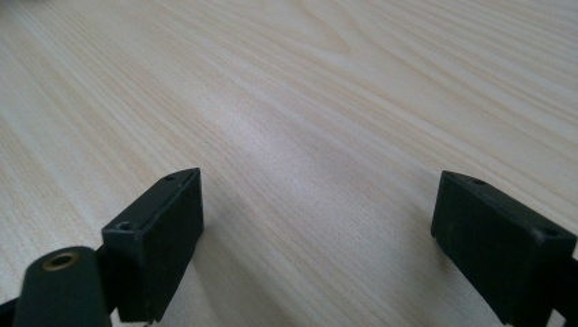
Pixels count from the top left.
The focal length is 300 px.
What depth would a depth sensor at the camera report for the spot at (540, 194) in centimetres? 11.0
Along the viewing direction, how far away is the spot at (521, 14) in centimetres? 15.9
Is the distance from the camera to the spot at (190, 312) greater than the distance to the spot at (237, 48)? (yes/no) no
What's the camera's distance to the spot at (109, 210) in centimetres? 10.8
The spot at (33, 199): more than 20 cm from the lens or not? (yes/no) no
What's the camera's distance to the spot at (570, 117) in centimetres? 12.6
